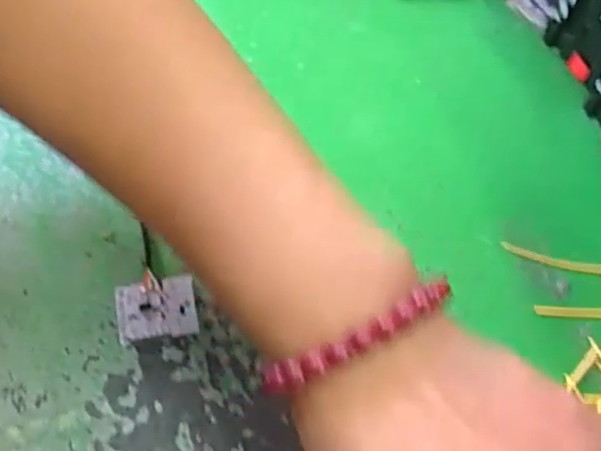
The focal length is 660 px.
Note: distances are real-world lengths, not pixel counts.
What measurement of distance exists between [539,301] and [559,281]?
1.4cm

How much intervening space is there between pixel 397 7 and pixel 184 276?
0.619ft

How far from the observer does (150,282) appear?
0.278m

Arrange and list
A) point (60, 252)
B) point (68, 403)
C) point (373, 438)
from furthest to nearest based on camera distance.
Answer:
point (60, 252)
point (68, 403)
point (373, 438)

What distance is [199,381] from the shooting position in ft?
0.864

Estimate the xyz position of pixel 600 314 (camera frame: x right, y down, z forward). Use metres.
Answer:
(0.129, 0.038, 0.292)

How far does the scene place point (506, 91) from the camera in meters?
0.344

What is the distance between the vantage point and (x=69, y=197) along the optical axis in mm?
292

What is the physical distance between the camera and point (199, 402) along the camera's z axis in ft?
0.854

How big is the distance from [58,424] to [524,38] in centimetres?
29.2

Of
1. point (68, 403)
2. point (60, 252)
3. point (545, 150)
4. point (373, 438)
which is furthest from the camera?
point (545, 150)

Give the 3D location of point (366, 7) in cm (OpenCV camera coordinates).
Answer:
(3.5, -11.6, 35.5)

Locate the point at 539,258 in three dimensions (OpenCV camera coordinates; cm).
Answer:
(10.6, 1.5, 30.1)

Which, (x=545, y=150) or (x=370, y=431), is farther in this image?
(x=545, y=150)

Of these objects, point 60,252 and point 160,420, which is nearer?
point 160,420

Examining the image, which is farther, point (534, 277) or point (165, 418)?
point (534, 277)

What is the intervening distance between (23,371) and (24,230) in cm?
6.4

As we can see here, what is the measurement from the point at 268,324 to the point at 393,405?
4.2 cm

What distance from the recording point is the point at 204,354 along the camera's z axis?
10.53 inches

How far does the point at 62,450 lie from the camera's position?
24.8cm

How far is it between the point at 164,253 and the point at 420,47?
0.174 m

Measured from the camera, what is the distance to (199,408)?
26.0cm

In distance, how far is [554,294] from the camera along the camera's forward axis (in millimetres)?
295
